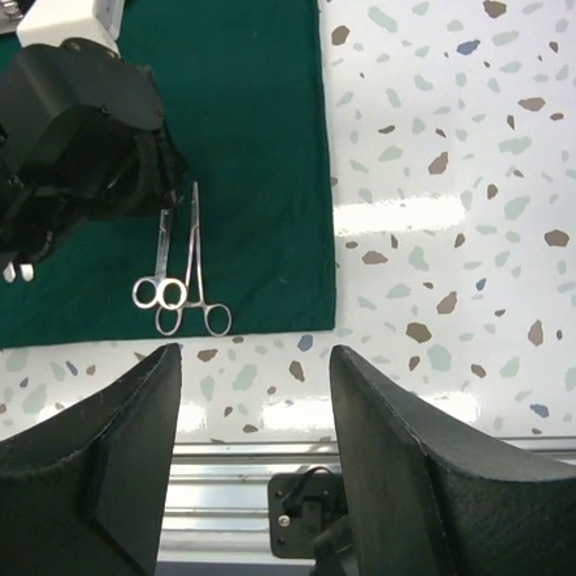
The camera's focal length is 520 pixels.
[request] Which way must you shift to be aligned with the forceps seen at (194, 261): left or right?
[reply] left
[request] Looking at the image, is the aluminium rail seen at (223, 465) situated on the gripper's left or right?
[reply] left
[request] Along the tool's pointing axis, how far past the tip is the scissors seen at (164, 254)? Measure in centimeters. Digits only.
[reply] 24.8
[request] Which way should I jog the tool to line it up with the scissors seen at (164, 254), left or right?
[reply] left
[request] Along the approach direction, how far is the aluminium rail seen at (223, 465) past the fingertips? Measure in centimeters. Digits only.
[reply] 9.7
